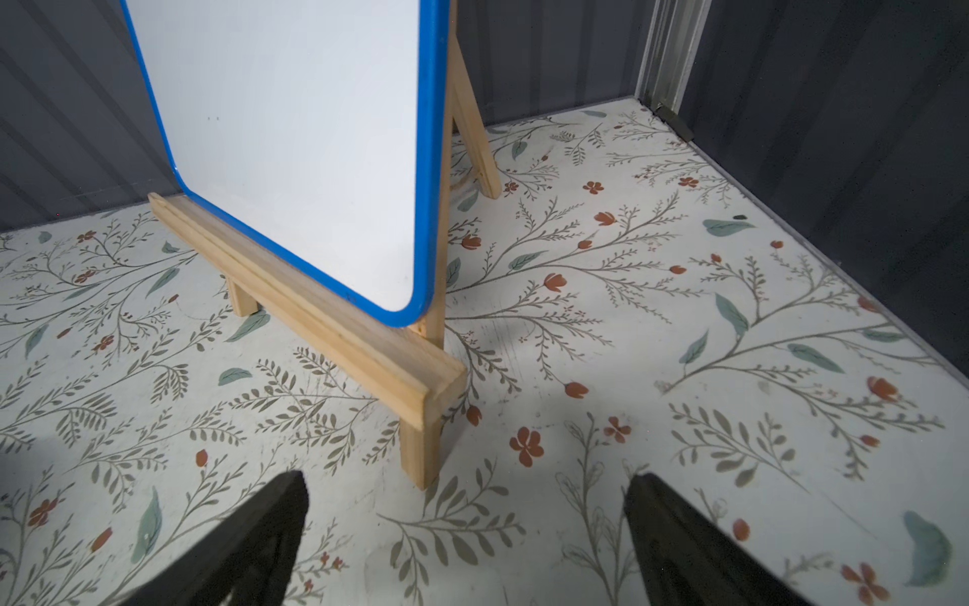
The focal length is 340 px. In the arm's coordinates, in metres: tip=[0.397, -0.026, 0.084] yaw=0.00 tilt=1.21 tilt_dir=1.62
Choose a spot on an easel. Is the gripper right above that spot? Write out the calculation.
Easel: pixel (420, 389)
Where the gripper would land: (492, 544)
Error right in the picture ≈ -0.013 m
Error up in the picture ≈ 0.021 m
Picture right, in the arm's axes = (cos(yaw), sin(yaw)) = (cos(0.00), sin(0.00)) = (1.000, 0.000)
Picture up, in the arm's axes = (-sin(yaw), cos(yaw)) = (0.000, 1.000)
Move = error right · picture right + error up · picture up = -0.013 · (1.000, 0.000) + 0.021 · (0.000, 1.000) = (-0.013, 0.021) m
Target = tip + move = (0.397, -0.026) + (-0.013, 0.021) = (0.384, -0.005) m
Length of the move = √((-0.013)² + 0.021²) = 0.025 m
Lined up (within 0.02 m)? 0.025 ≥ 0.02, so no
